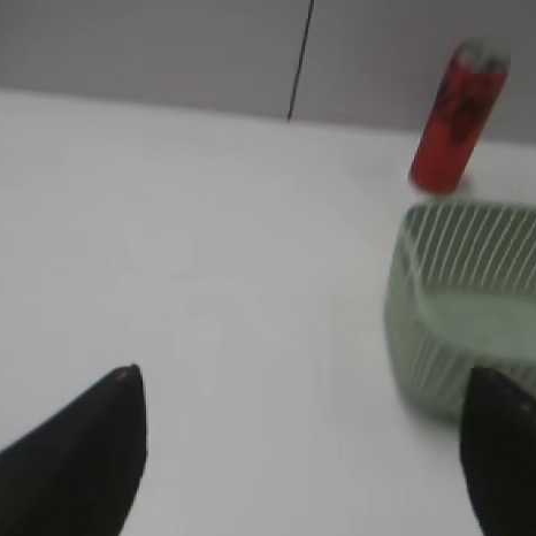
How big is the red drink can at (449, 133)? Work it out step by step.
True size ≈ 16.4 cm
Edges: (424, 191), (487, 49)
Size in the image = √((487 − 424)² + (191 − 49)²) = 155 px
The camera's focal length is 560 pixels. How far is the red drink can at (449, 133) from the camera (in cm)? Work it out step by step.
Depth = focal length × true size / size in the image = 560 × 16.4 / 155 = 59.3 cm
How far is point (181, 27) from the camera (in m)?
0.659
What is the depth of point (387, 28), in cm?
66.8
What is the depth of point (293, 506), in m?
0.372
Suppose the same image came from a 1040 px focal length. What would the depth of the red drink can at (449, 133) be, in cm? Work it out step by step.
Depth = focal length × true size / size in the image = 1040 × 16.4 / 155 = 110.0 cm
